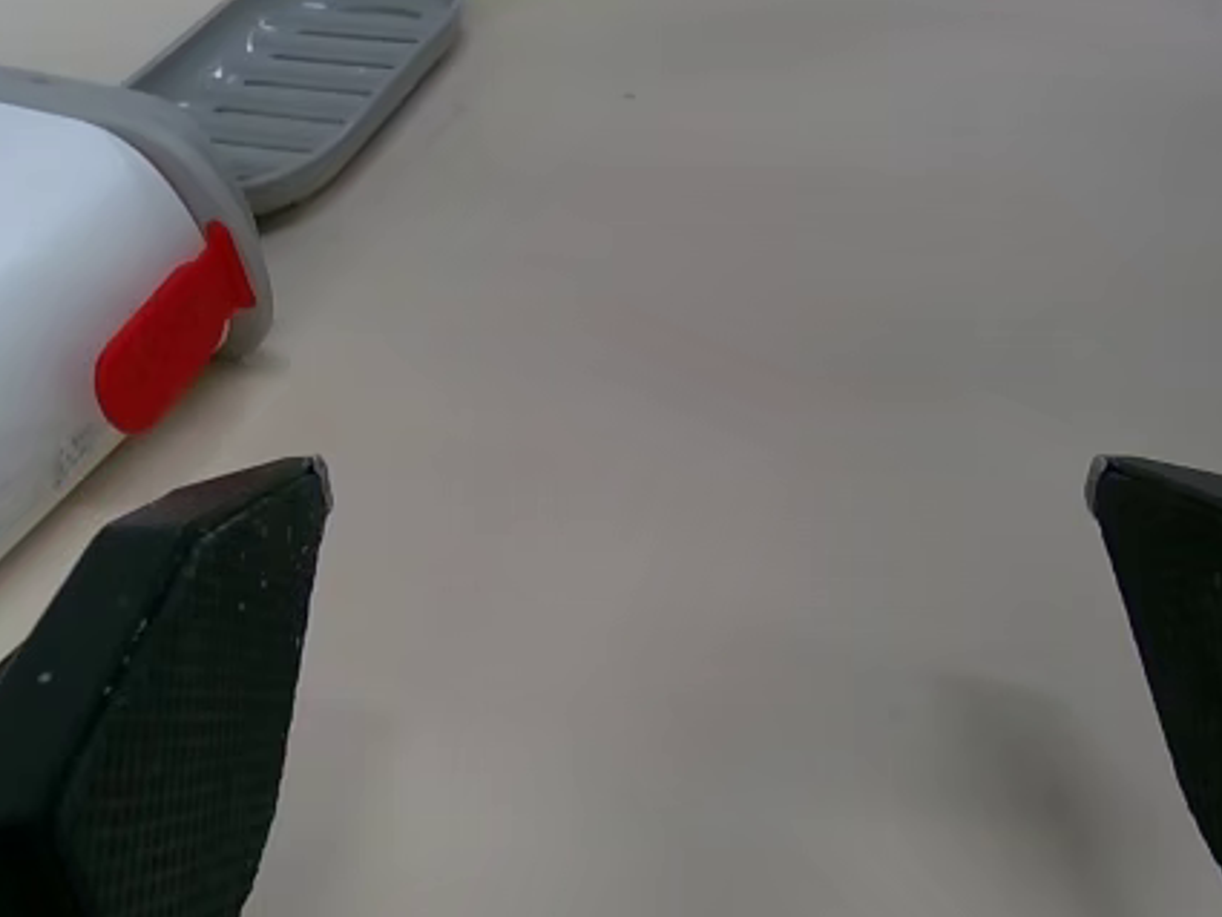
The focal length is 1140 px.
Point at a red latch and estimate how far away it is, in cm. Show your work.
Location: (148, 363)
Edge pixels: (144, 304), (208, 358)
Size in pixels = sqrt((208 - 144)^2 + (358 - 304)^2) = 84 px
True size: about 1.1 cm
Distance from the camera = focal length * true size / size in pixels = 1140 * 1.1 / 84 = 14.9 cm
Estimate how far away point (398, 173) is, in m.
0.201
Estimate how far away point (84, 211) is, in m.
0.141
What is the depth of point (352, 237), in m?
0.187
